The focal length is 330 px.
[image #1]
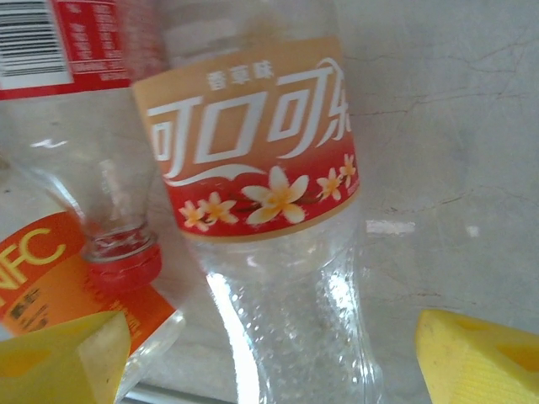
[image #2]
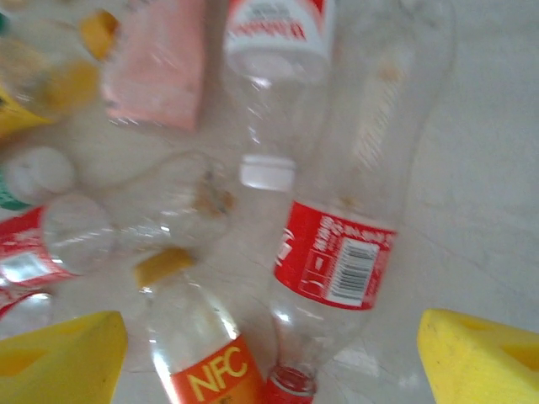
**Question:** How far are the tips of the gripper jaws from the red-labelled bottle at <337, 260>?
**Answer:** ~8.0 centimeters

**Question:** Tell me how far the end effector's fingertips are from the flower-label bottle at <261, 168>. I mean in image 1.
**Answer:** ~4.5 centimeters

